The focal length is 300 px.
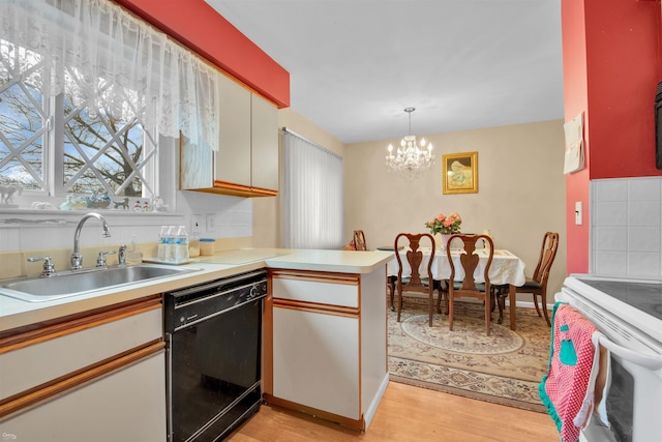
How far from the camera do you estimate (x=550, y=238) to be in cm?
314

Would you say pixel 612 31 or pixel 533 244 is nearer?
pixel 612 31

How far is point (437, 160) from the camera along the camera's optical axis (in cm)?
439

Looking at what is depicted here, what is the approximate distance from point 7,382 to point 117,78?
1253mm

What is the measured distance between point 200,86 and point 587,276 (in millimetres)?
2330

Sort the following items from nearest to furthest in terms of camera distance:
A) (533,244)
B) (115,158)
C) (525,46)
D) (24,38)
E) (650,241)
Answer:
(24,38) → (650,241) → (115,158) → (525,46) → (533,244)

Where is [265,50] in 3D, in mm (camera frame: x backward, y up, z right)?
(-2334, 1340, -516)

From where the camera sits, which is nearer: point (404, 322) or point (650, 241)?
point (650, 241)

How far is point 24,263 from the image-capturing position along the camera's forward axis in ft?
4.12

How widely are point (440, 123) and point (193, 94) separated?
3.22 metres

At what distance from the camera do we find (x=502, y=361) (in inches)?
91.3

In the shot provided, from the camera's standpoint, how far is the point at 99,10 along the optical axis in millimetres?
1335

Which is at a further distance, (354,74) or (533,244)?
(533,244)

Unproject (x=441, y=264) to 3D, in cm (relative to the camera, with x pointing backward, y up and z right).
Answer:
(-315, -46, 117)

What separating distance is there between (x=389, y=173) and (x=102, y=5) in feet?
12.8

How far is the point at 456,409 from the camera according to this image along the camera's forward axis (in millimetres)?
1749

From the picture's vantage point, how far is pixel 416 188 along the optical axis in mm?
4523

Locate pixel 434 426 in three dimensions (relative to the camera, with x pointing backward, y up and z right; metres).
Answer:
(-1.60, -1.11, 0.56)

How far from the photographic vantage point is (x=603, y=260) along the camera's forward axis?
4.70 feet

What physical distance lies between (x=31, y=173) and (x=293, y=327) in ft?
4.86

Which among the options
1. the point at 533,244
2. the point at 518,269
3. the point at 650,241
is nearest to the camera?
the point at 650,241

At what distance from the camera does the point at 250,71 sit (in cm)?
223

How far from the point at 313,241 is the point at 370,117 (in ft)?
5.74
